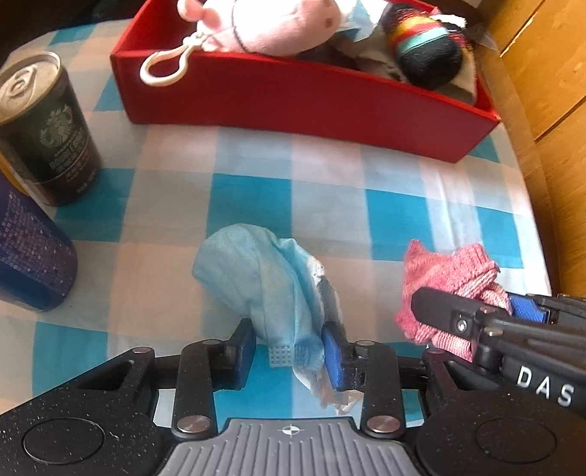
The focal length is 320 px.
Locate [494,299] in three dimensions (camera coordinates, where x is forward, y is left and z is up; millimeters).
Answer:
(133, -99, -29)

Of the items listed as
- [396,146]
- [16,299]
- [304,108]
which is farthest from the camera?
[396,146]

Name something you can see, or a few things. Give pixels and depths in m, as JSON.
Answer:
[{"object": "crumpled light blue face mask", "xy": [257, 278], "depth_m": 0.142}]

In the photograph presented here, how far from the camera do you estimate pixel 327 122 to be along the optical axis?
225 millimetres

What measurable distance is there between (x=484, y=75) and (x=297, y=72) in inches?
41.16

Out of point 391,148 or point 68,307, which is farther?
point 391,148

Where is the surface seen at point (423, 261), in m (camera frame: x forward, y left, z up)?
(0.164, -0.070, -0.012)

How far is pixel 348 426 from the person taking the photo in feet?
0.192

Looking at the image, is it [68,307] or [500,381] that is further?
[68,307]

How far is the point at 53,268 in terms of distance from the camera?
134 mm

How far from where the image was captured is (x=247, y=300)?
0.462ft

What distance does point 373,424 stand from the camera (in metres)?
0.059

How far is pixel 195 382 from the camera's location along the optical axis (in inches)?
2.94

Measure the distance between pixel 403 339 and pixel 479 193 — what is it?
0.520ft

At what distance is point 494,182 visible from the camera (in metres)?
0.269

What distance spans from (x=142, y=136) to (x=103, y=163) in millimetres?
36

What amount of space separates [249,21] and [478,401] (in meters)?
0.195

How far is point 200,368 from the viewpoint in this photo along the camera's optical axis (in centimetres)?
8.2
